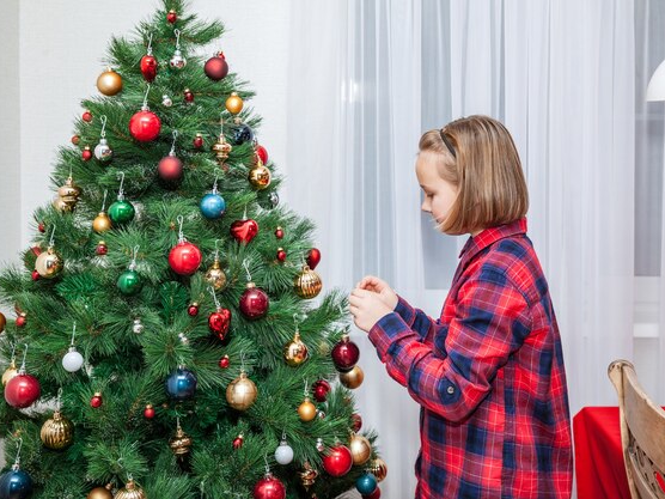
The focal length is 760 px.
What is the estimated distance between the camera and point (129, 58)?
1.45 metres

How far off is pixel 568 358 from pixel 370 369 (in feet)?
2.05

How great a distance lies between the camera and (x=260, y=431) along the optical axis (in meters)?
1.42

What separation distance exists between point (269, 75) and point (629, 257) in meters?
1.26

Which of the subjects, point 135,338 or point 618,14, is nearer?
point 135,338

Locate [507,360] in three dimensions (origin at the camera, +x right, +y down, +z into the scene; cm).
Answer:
(31, 20, 133)

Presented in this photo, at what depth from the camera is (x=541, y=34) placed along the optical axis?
2.31 meters

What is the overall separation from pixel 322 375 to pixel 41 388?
1.67 ft

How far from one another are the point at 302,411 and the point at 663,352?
1503 mm

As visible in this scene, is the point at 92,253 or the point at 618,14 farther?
the point at 618,14

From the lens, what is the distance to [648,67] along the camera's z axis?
2.37 metres

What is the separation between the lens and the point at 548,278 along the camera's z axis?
92.5 inches

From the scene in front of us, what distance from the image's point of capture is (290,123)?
2.32 meters

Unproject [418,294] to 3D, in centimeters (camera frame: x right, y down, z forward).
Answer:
(27, 14, 236)

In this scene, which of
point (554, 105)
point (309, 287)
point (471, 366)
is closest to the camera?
point (471, 366)

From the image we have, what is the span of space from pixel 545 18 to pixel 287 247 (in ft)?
4.36

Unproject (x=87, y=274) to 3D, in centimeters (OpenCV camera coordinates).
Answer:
(-44, 5, 138)

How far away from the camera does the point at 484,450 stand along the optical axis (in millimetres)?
1321

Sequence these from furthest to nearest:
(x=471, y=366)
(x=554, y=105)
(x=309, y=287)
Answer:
(x=554, y=105) > (x=309, y=287) > (x=471, y=366)

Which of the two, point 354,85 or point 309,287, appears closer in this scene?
point 309,287

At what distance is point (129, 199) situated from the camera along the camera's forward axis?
4.74 feet

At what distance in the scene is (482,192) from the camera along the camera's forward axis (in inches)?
52.9

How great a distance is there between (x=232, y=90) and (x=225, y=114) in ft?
0.16
